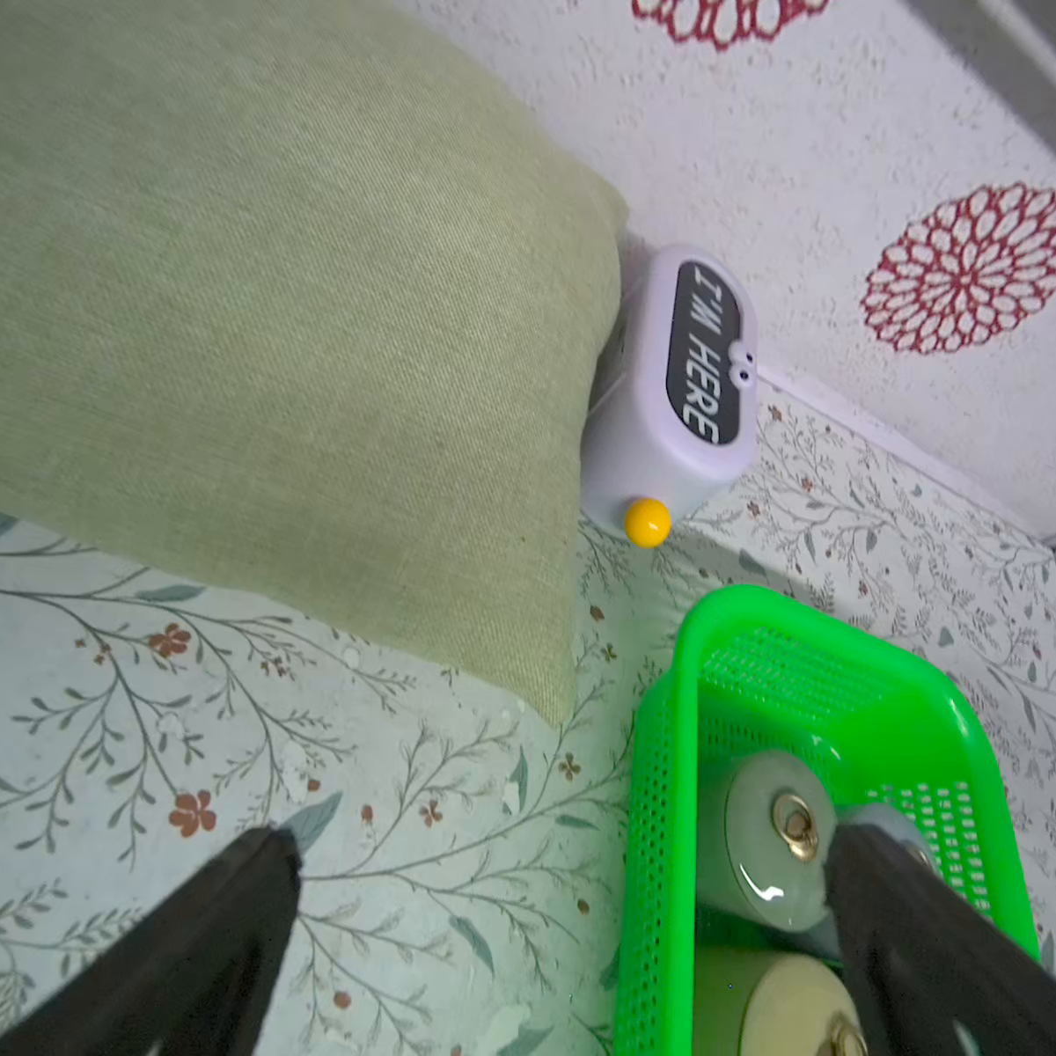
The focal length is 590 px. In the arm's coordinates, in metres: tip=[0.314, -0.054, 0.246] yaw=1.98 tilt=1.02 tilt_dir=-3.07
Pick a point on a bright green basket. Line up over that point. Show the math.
Bright green basket: at (773, 679)
Spot straight below the gripper: (348, 850)
Gap right in the picture ~ 0.249 m
Gap up in the picture ~ 0.092 m
Picture right, in the arm's axes = (cos(yaw), sin(yaw)) = (cos(1.98), sin(1.98)) = (-0.398, 0.917)
Picture up, in the arm's axes = (-sin(yaw), cos(yaw)) = (-0.917, -0.398)
Move = gap right * picture right + gap up * picture up = 0.249 * (-0.398, 0.917) + 0.092 * (-0.917, -0.398) = (-0.183, 0.192) m
New position = tip + move = (0.314, -0.054) + (-0.183, 0.192) = (0.131, 0.138) m
Length of the move = sqrt((-0.183)**2 + 0.192**2) = 0.265 m
Lined up before the move (within 0.02 m)? 0.265 >= 0.02, so no
